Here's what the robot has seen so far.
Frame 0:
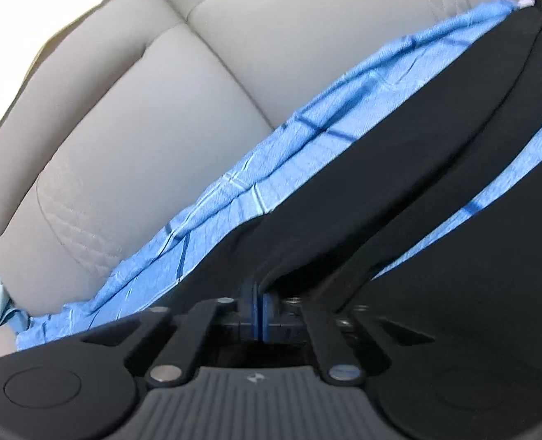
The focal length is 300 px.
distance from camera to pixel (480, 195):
13.1 cm.
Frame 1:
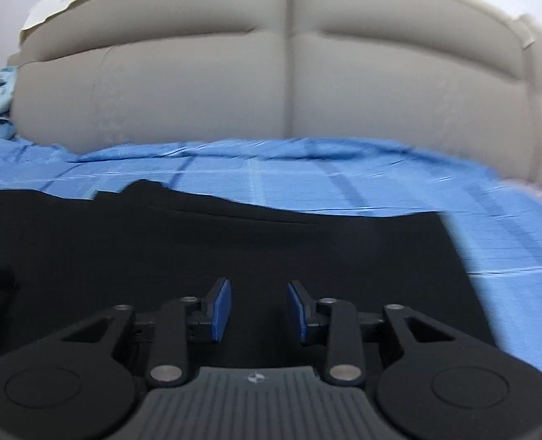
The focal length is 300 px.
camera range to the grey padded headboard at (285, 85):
53.5 cm.
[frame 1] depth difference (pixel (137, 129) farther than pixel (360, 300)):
32.2 cm.
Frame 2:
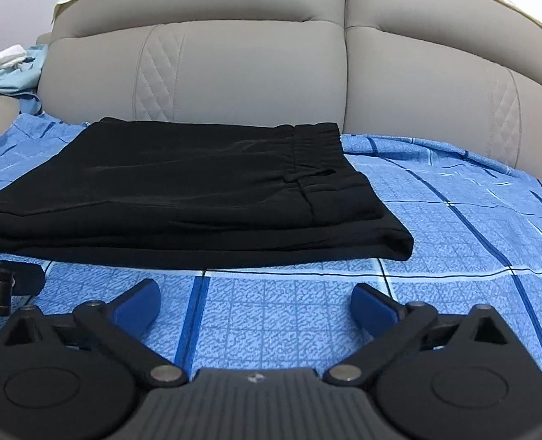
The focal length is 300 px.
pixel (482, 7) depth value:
41.9 cm.
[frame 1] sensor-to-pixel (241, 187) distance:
36.0 cm.
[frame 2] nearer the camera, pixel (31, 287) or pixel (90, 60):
Pixel (31, 287).
